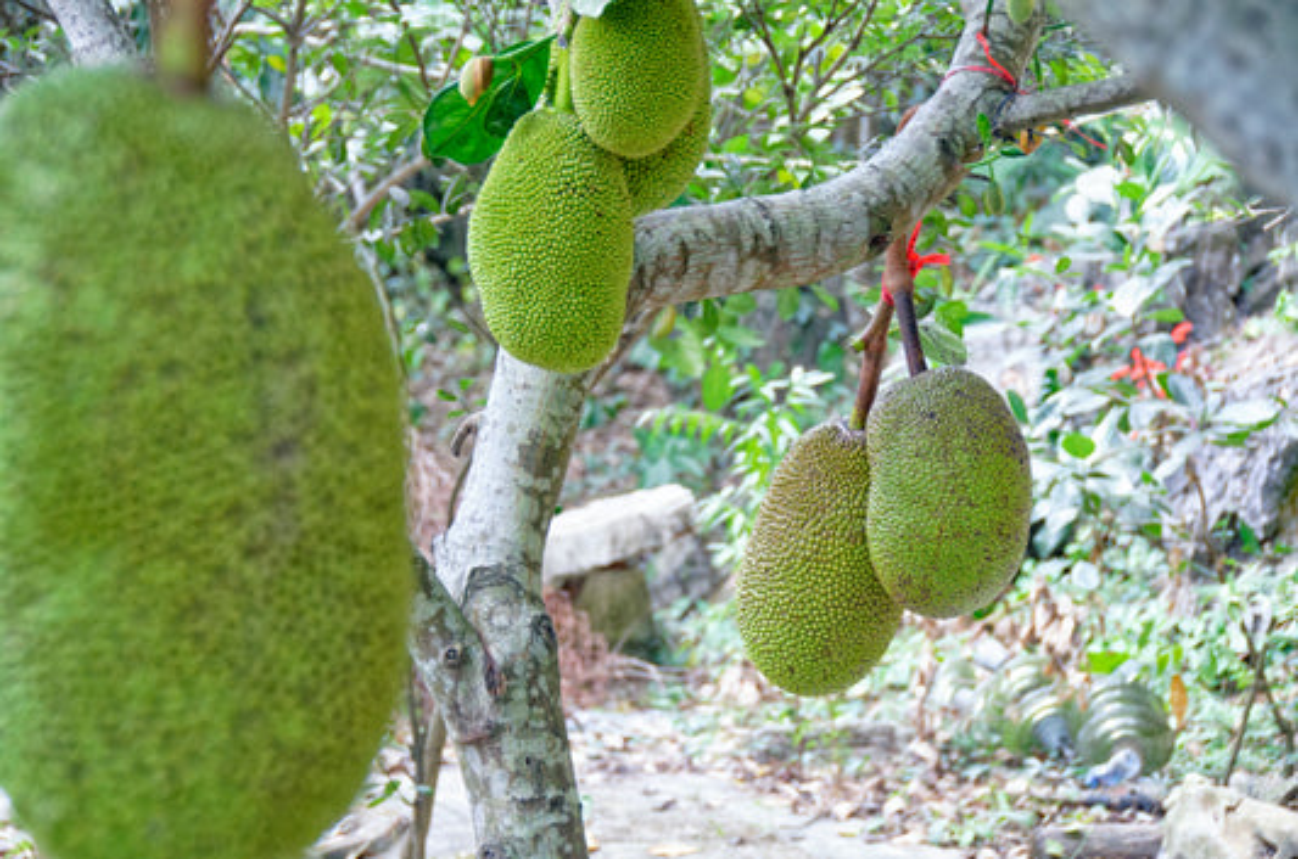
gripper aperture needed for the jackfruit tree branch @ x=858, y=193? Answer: 0.08m
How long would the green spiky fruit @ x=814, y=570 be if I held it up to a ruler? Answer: 0.30m
